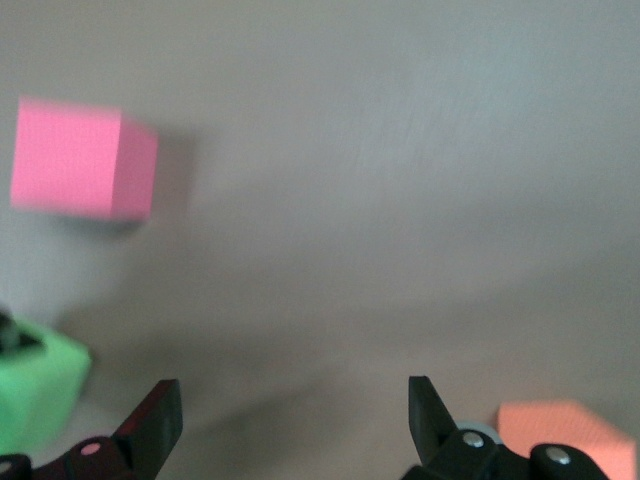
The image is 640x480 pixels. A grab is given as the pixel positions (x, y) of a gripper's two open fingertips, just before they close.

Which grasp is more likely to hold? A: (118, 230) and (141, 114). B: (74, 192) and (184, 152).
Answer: A

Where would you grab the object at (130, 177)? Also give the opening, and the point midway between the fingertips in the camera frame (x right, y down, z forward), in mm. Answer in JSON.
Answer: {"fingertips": [[46, 216], [146, 119]], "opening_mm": 90, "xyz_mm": [-144, -47, 245]}

